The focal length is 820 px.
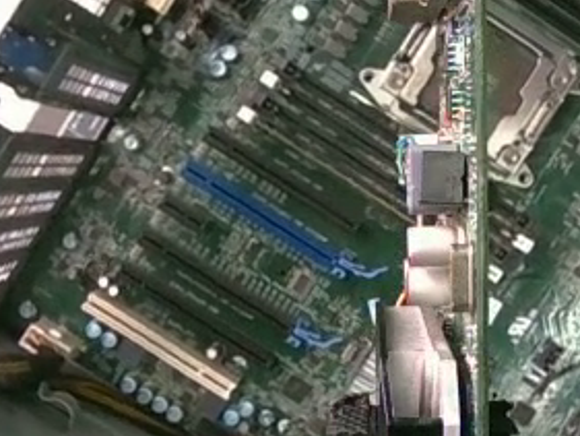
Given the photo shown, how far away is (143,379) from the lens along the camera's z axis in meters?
0.426

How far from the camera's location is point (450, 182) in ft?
0.436

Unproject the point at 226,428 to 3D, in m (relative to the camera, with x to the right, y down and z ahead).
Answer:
(-0.031, 0.106, 0.419)

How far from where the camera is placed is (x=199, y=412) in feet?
1.387

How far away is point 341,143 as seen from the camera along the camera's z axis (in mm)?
410

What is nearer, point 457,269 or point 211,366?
point 457,269

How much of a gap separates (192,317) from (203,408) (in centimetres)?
4.8

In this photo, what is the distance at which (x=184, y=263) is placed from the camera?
41.3 centimetres

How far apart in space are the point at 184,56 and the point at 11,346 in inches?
6.63

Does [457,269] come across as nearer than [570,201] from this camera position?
Yes

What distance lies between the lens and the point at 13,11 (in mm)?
269

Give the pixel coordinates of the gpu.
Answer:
(444,209)

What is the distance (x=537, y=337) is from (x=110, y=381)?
0.220 metres

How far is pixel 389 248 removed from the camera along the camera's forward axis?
1.351 ft

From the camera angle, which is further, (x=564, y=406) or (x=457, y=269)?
(x=564, y=406)

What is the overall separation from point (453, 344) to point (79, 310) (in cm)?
32.4

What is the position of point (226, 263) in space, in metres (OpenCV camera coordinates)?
(-0.031, 0.023, 0.419)

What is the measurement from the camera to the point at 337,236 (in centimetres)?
41.3
